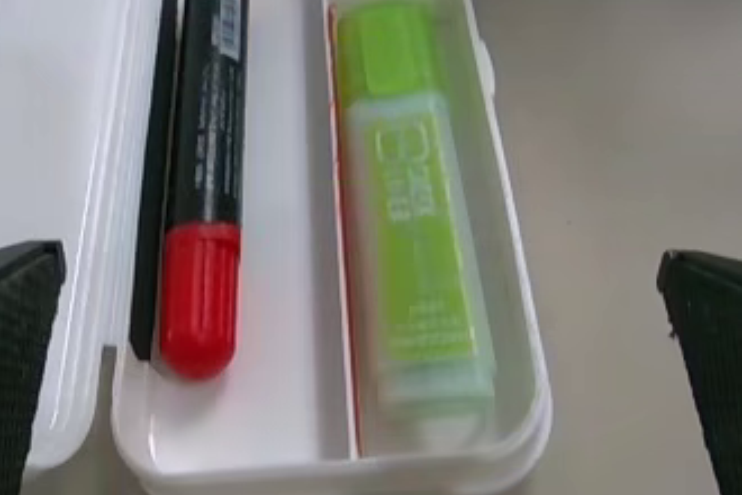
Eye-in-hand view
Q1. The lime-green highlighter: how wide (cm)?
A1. 2.6 cm

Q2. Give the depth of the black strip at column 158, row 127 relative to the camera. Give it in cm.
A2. 22.0 cm

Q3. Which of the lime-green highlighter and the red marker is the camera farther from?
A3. the red marker

